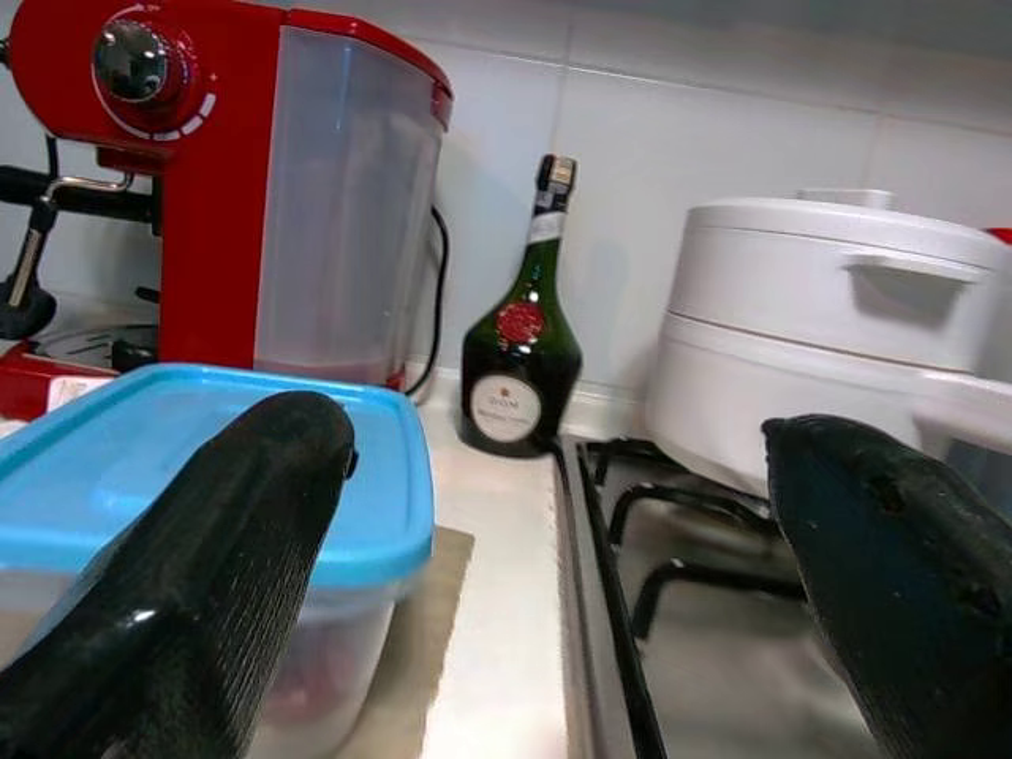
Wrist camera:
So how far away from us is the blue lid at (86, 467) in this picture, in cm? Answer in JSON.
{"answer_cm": 18.2}

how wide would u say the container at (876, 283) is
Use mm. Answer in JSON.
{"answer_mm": 76}

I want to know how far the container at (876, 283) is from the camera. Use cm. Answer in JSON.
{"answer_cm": 33.4}

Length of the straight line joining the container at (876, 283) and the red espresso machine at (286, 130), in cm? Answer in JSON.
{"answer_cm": 33.4}

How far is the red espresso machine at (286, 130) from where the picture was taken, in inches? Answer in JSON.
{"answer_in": 14.4}

